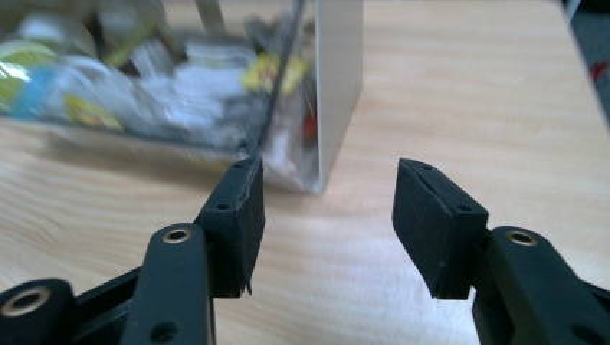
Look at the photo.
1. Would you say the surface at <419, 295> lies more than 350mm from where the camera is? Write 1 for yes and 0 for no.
0
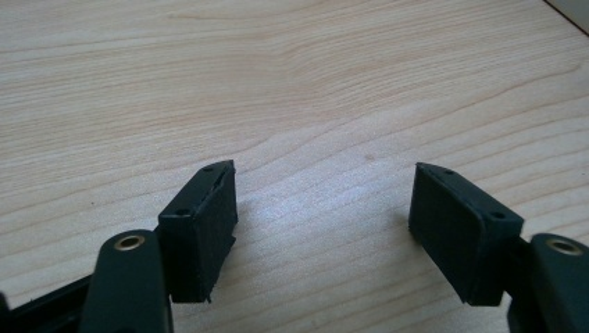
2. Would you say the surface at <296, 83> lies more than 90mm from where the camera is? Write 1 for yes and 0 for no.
1
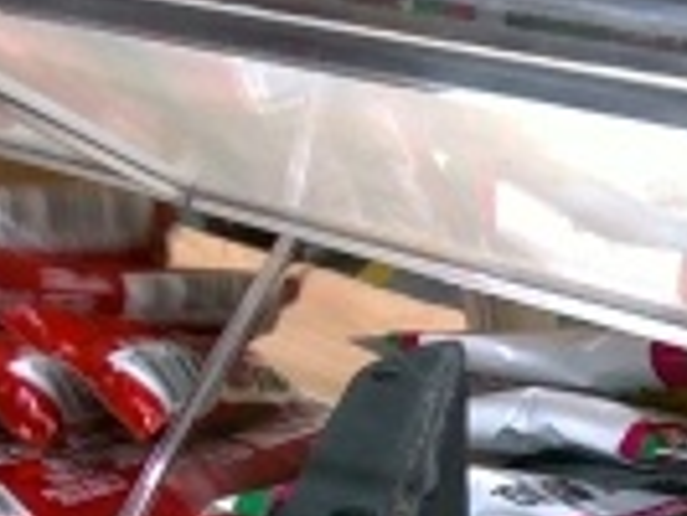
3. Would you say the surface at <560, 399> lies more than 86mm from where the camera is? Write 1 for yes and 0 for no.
1
